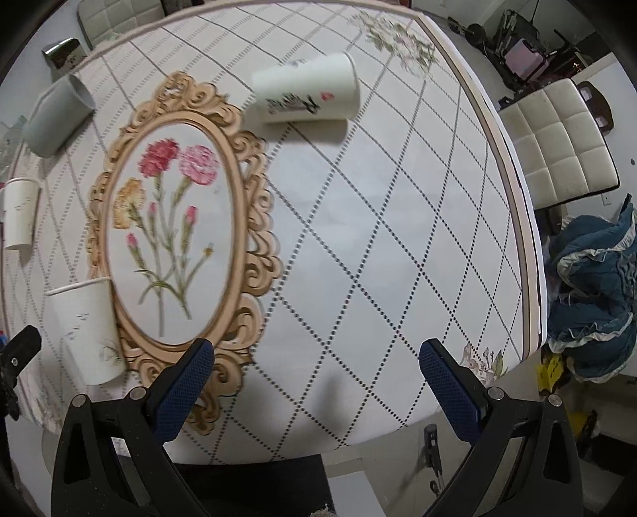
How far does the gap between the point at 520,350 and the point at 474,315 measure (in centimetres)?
13.0

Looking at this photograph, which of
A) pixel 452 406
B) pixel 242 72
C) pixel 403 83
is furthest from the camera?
pixel 403 83

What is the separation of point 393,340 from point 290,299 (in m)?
0.103

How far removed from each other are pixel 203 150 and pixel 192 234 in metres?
0.084

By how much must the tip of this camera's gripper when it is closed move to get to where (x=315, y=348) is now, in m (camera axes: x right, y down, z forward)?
(-0.002, 0.031, 0.077)

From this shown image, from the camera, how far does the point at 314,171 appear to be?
0.214 meters

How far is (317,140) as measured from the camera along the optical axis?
0.216 meters

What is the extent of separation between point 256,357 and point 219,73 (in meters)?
0.315

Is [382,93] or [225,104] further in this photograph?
[382,93]

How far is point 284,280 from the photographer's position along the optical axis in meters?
0.205

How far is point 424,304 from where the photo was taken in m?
0.222

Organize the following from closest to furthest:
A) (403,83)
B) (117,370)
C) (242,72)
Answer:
(117,370) < (242,72) < (403,83)

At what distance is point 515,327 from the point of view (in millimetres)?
243

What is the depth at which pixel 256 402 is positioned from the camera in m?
0.196

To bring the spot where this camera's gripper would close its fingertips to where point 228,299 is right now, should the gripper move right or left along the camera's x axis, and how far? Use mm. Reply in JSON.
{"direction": "left", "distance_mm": 75}

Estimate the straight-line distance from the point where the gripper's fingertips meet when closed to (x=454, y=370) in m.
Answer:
0.073

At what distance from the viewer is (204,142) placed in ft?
0.657

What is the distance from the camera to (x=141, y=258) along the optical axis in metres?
0.188

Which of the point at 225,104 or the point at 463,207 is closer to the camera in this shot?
the point at 225,104

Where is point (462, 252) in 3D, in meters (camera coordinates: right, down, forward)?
(0.158, -0.020, 0.232)

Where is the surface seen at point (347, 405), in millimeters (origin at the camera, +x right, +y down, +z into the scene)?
(29, 128, 207)

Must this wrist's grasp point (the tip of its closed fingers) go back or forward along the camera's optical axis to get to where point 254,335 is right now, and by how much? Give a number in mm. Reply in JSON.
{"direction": "forward", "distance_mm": 70}

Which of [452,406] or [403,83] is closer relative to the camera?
[452,406]

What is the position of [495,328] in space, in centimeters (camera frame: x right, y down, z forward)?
(21.9, 7.1, 23.7)

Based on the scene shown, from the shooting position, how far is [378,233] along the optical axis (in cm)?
21.9

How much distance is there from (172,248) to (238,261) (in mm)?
65

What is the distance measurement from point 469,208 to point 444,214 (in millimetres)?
41
